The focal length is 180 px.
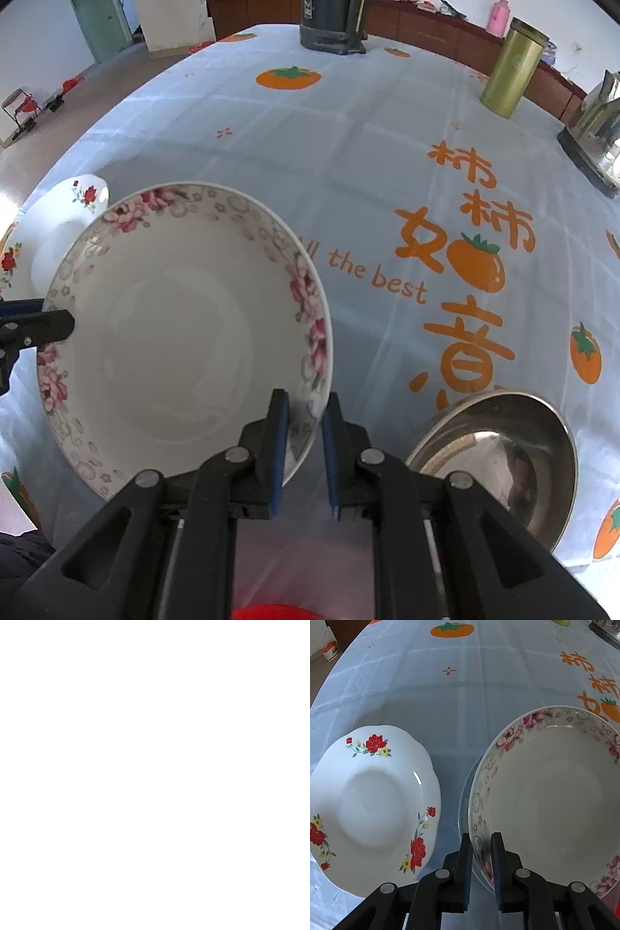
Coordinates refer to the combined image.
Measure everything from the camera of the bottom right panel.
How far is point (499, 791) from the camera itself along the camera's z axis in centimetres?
13.4

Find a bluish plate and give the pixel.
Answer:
(463, 789)

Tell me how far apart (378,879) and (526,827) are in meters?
0.150

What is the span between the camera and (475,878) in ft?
0.501

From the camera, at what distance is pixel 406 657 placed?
0.260 m

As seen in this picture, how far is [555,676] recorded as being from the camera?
0.236 meters

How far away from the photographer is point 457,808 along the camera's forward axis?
17.6 centimetres

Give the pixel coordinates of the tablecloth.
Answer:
(478,677)

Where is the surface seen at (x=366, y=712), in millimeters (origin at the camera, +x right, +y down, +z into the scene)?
(-143, -93, 223)

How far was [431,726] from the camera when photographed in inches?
8.16

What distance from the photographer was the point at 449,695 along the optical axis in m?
0.222

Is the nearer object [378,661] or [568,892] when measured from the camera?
[568,892]

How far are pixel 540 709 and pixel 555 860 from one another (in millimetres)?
130

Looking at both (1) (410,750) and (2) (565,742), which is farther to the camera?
(1) (410,750)

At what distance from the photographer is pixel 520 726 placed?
0.127 m

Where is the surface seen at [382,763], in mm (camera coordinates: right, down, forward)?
(-93, -14, 187)

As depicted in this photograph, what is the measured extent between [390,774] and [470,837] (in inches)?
4.86

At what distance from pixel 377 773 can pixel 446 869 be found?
15.2cm

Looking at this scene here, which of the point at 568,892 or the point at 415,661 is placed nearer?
the point at 568,892
